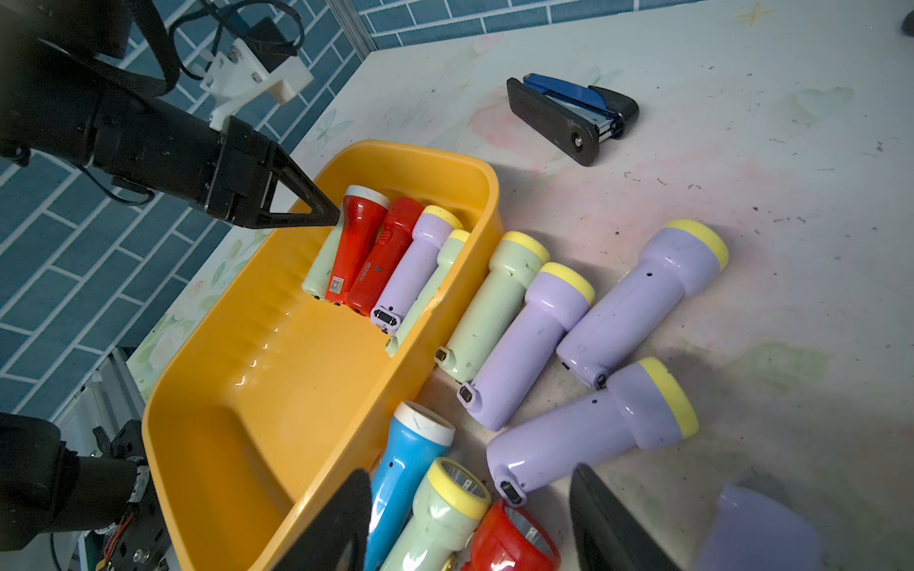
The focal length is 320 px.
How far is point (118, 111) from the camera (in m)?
0.193
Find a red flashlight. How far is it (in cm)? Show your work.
Position in the image: (395, 239)
Edge pixels: (358, 312), (412, 199)
Size in pixels = sqrt((412 - 358)^2 + (312 - 199)^2) = 125 px
Real size ≈ 12.4 cm
Depth = focal length * real size / size in pixels = 320 * 12.4 / 125 = 31.7 cm
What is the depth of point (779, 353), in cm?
20.2
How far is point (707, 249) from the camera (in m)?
0.205
